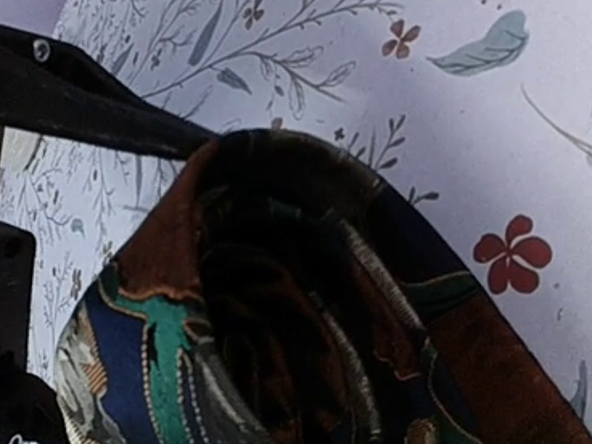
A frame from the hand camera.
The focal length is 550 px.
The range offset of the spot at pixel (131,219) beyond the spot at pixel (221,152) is 15.1 cm.
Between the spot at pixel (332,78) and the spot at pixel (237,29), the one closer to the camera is the spot at pixel (332,78).
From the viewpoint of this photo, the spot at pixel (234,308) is 10.5 cm away.
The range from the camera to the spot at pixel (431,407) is 9.2 cm.
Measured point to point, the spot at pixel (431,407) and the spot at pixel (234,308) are 4.2 cm apart.
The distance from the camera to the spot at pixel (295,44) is 17.9 cm.
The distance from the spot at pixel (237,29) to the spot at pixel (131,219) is 10.2 cm.
